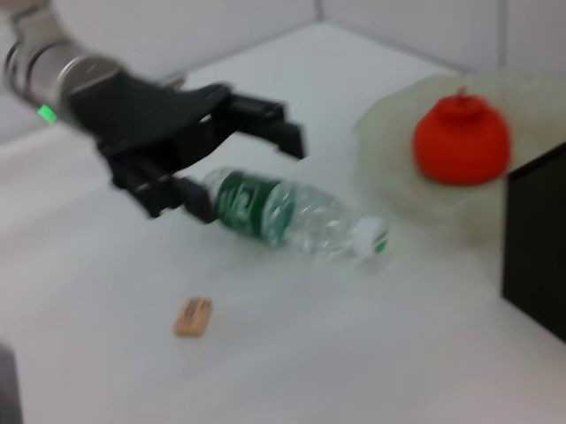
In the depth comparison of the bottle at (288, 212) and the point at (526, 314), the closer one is the point at (526, 314).
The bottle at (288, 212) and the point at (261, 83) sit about 377 mm from each other.
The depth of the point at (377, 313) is 400 mm.
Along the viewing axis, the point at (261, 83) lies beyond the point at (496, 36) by 186 mm.
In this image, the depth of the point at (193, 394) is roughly 378 mm.
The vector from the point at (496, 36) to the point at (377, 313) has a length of 366 mm.
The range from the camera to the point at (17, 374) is 427 mm.
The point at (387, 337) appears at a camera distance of 381 mm.
